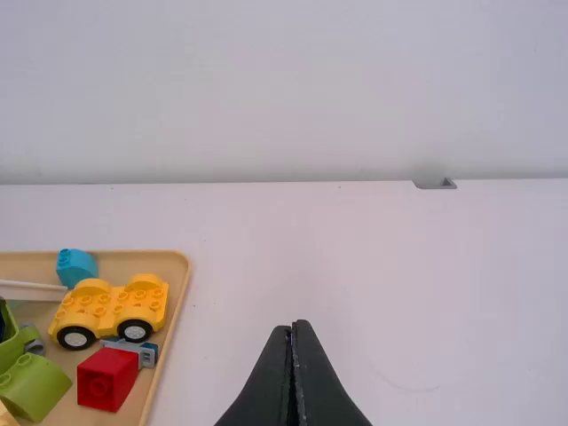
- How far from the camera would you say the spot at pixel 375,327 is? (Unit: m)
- The camera is 0.326 meters from the spot at pixel 375,327.
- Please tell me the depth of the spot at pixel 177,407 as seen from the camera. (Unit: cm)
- Roughly 26.3 centimeters from the viewpoint.
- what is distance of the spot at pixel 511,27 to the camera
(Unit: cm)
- Roughly 48.1 centimeters from the viewpoint.
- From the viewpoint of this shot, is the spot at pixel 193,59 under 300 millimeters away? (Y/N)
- N
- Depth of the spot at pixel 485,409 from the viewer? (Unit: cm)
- 26.2 centimeters, roughly.
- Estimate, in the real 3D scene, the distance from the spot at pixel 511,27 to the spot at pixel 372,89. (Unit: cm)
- The distance is about 20.4 centimeters.
